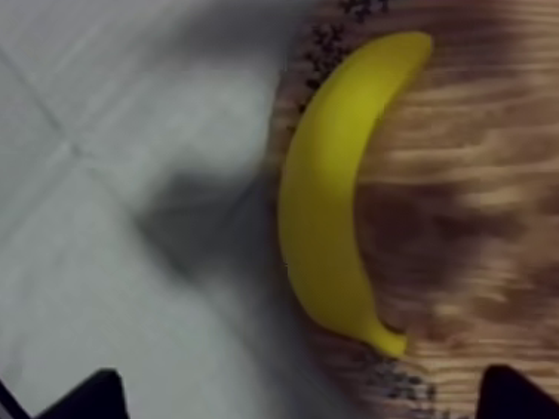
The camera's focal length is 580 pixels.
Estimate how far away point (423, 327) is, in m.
0.273
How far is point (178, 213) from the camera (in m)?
0.279
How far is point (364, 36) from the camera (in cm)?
25.5
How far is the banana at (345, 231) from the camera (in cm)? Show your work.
Real size: about 12.8 cm
Endpoints: (337, 333), (360, 47)
Size in pixels = sqrt((360 - 337)^2 + (333 - 47)^2) = 287 px
Depth = focal length * real size / size in pixels = 580 * 12.8 / 287 = 25.9 cm
